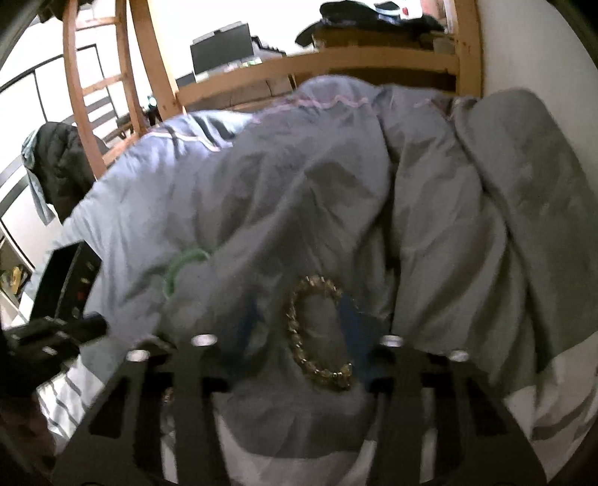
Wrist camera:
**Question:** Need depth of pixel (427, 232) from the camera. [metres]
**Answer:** The camera is 0.153 m from pixel (427, 232).

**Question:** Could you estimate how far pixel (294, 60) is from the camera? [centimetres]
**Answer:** I'd estimate 55.4 cm.

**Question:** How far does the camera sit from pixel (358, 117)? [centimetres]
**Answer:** Somewhere near 35.5 cm.

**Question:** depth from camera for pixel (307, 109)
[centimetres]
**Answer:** I'd say 39.2 cm.

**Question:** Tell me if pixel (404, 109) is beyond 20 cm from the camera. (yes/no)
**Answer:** Yes.

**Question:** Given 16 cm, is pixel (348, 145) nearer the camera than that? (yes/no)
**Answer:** No.

